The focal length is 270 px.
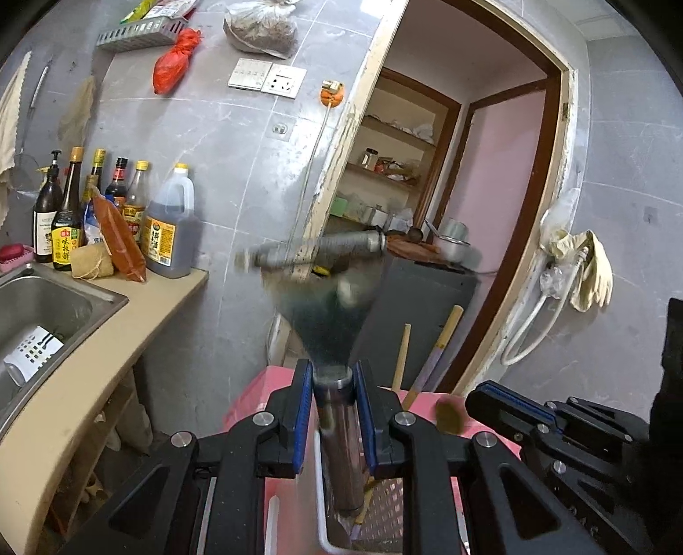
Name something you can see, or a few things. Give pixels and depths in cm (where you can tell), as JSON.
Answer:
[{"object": "gold spoon bowl", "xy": [448, 417]}, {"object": "white slotted utensil basket", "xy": [382, 510], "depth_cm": 14.1}, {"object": "steel sink", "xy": [26, 313]}, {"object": "steel peeler", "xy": [325, 299], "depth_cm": 11.0}]

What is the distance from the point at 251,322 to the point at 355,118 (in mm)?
585

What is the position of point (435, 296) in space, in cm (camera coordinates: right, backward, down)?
(42.7, -117.9, 8.3)

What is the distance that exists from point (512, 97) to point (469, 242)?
3.272 ft

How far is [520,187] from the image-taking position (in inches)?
41.22

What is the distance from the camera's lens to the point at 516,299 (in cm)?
78.8

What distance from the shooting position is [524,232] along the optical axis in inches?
31.72

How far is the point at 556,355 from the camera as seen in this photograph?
0.67 meters

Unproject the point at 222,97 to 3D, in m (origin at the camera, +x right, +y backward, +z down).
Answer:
(-0.277, -0.496, -0.437)

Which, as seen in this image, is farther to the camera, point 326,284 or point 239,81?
point 239,81

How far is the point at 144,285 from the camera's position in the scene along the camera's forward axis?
1.475 feet

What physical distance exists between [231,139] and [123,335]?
1.564 ft

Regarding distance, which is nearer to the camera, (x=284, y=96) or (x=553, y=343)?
(x=284, y=96)

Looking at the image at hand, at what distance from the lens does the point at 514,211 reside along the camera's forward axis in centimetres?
107.9

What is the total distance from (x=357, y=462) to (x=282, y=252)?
111mm

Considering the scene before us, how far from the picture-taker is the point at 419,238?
1.42 metres

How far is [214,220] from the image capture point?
592 mm

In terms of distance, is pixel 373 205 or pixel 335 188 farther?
pixel 373 205
